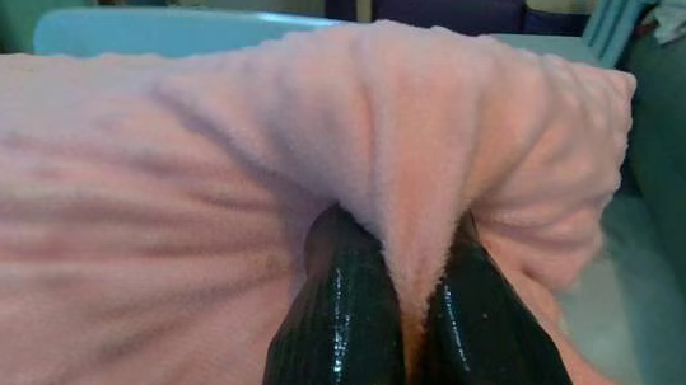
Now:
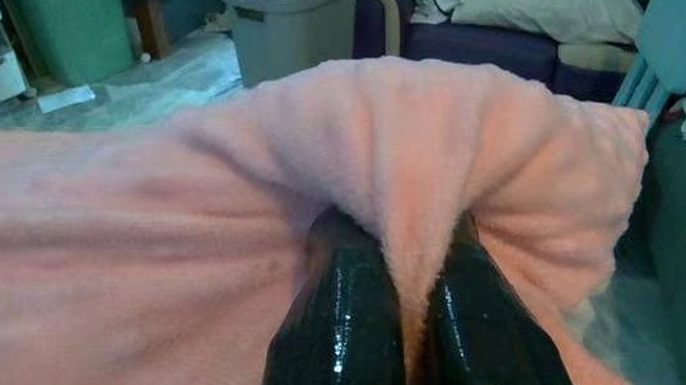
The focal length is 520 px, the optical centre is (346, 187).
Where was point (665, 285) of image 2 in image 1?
[651, 185]
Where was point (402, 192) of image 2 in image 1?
moved
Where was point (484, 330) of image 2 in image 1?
on the gripper
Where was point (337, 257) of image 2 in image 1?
on the gripper
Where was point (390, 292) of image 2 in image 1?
on the gripper
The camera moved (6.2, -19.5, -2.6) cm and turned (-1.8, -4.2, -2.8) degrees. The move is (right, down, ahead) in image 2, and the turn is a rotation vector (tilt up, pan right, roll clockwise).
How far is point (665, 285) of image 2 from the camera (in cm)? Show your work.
Same point in image 1: (651, 185)
Lens distortion: small
With the camera's turn undone = (651, 185) rotated by (1.8, 4.2, 2.8) degrees = (705, 185)
Parallax in y = 185 - 285 = -100 px
Pixels from centre = 185 - 187 = -2 px
Depth = (focal length * move down - pixels from centre * move ahead) / parallax = (520 * (-19.5) - (-2) * (-2.6)) / (-100) = (-10140 - 5.2) / (-100) = -10145.2 / (-100) = 101.5 cm
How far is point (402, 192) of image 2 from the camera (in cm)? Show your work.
Same point in image 1: it moved, so can't triangulate
Estimated depth ~ 7.6 cm
